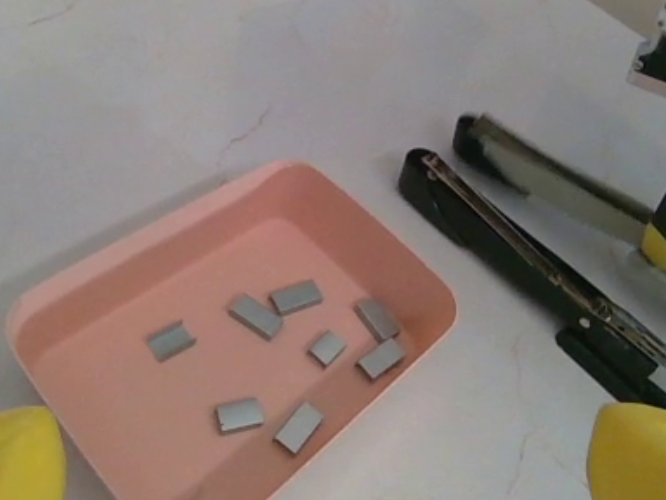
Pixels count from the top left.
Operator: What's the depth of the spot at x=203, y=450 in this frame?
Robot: roughly 31.0 centimeters
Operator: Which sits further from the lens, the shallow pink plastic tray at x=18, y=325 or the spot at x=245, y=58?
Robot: the spot at x=245, y=58
